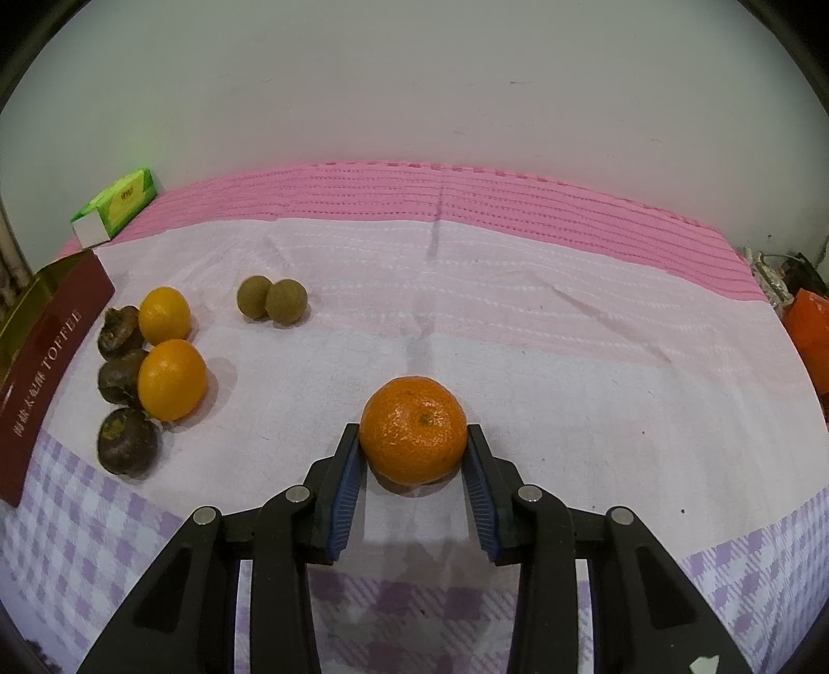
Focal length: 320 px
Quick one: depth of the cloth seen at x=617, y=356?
6.3 in
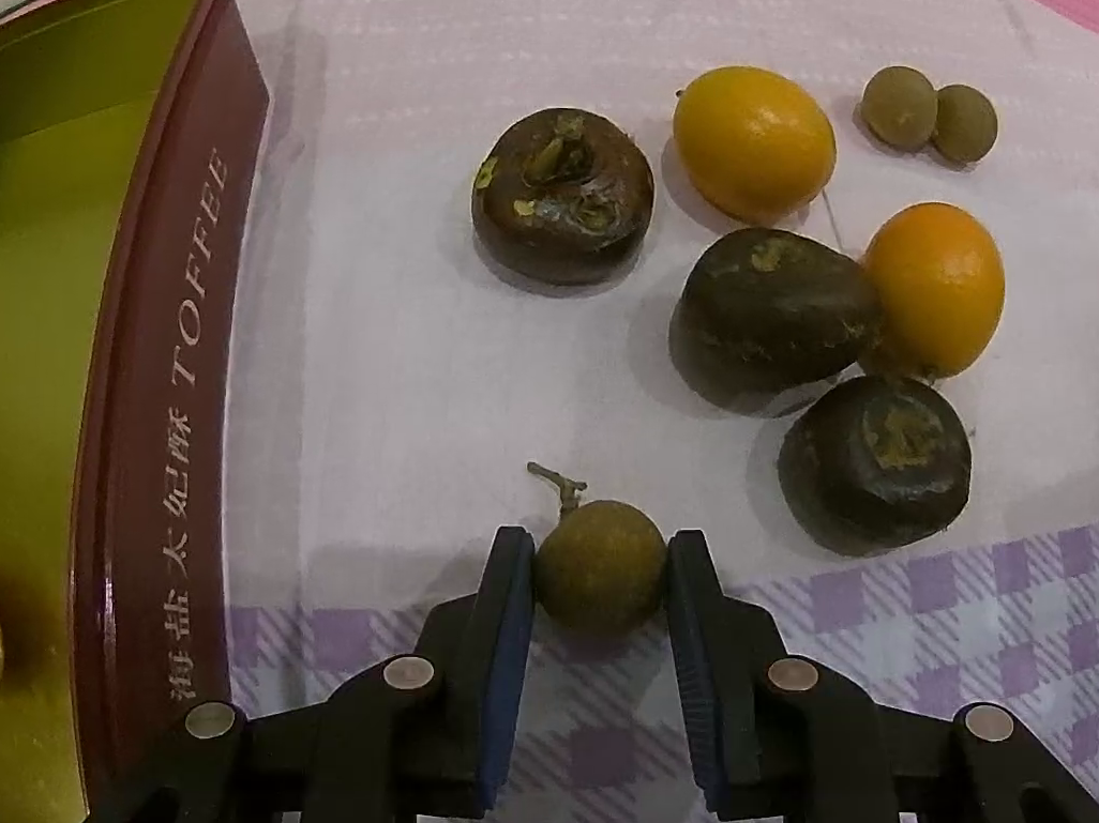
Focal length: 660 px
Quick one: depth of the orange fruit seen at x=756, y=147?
5.4 in
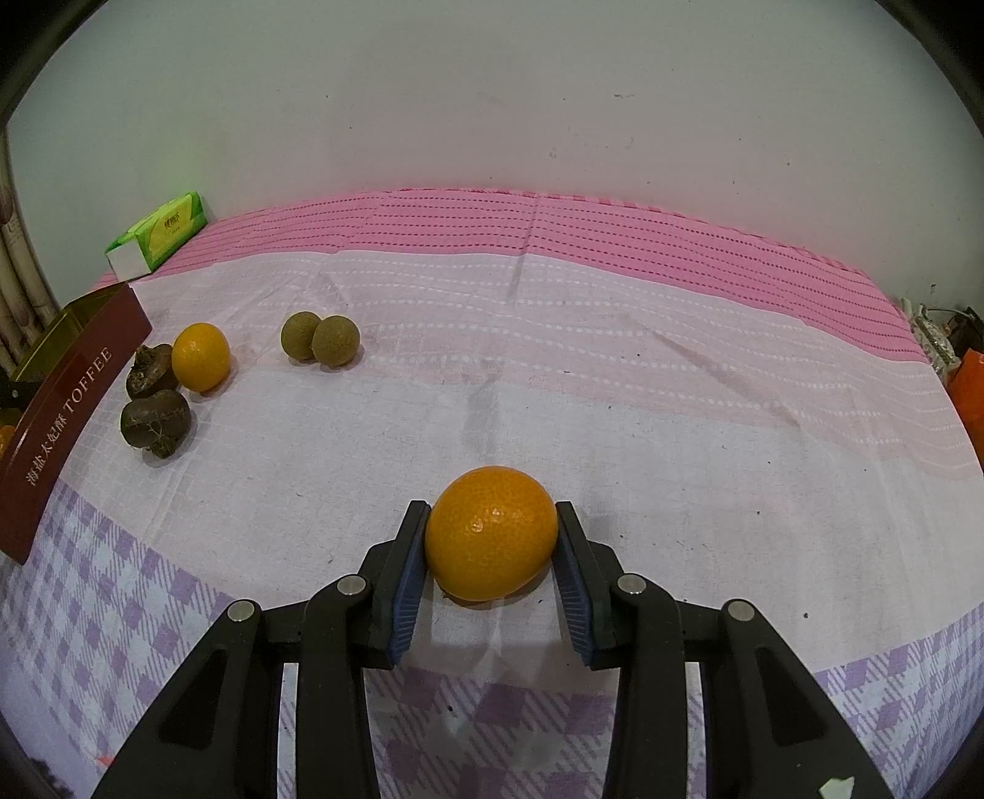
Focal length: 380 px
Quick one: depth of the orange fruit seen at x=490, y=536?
3.7 in
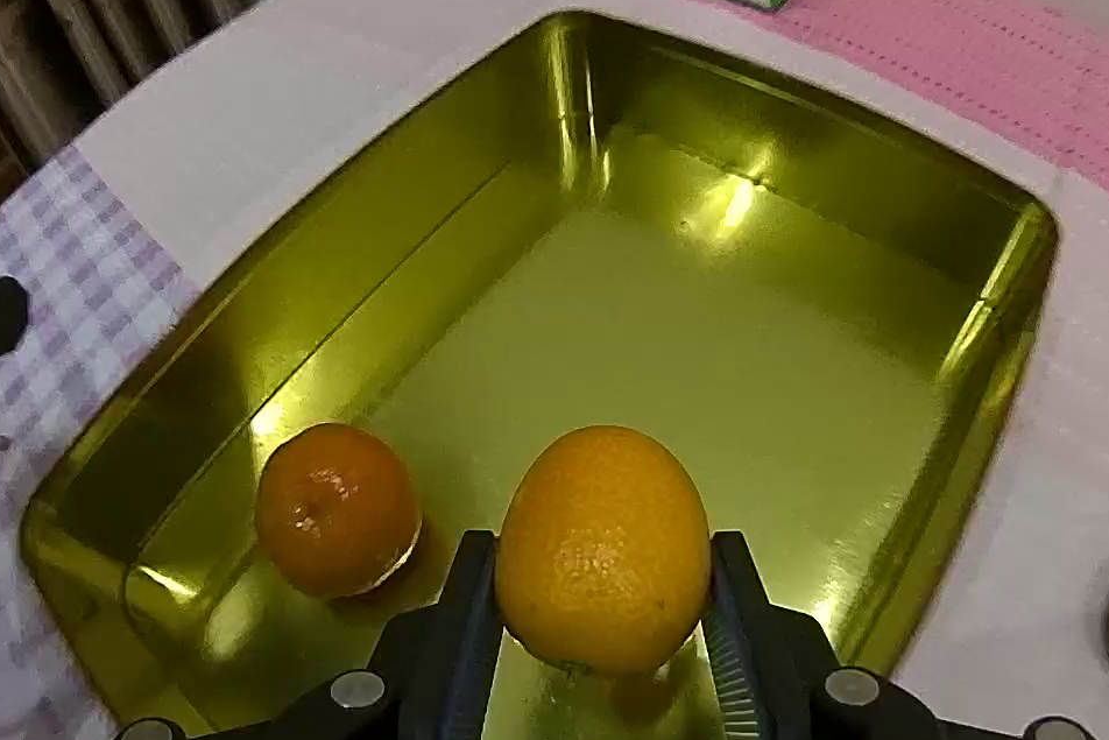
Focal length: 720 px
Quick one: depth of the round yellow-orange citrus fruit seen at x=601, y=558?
4.1 in
